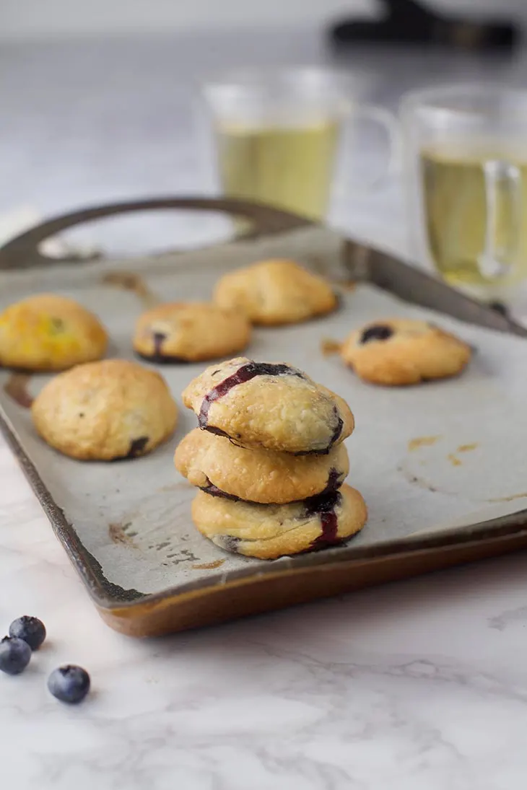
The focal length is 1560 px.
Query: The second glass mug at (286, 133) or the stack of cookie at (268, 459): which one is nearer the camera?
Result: The stack of cookie
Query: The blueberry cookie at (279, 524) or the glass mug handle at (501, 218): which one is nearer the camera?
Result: The blueberry cookie
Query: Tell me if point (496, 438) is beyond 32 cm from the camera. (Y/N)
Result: Y
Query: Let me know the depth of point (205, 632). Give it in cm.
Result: About 57.1 cm
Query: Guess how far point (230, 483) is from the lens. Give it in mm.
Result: About 592 mm
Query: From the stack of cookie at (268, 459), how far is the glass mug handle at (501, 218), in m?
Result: About 0.297 m
